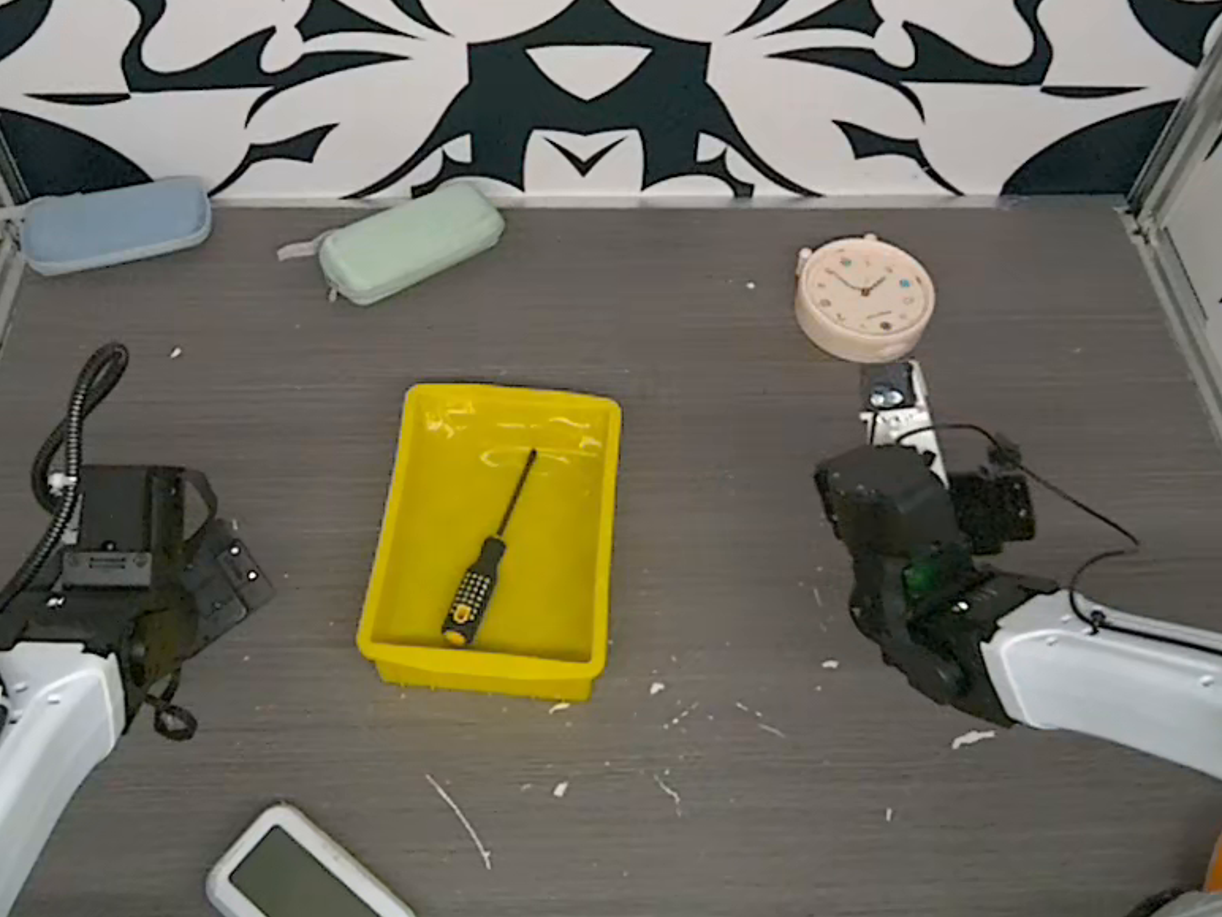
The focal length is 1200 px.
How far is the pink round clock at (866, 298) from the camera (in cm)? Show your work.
Real size ≈ 13.9 cm
Edges: (792, 298), (939, 298)
Size in the image = 939 - 792 = 147 px
Depth = focal length × real size / size in the image = 1200 × 13.9 / 147 = 113.5 cm
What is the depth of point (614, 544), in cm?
92.1
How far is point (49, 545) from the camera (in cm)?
68.3
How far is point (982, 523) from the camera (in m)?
0.805
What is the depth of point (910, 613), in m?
0.705
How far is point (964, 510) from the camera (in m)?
0.809
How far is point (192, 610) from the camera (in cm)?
77.5
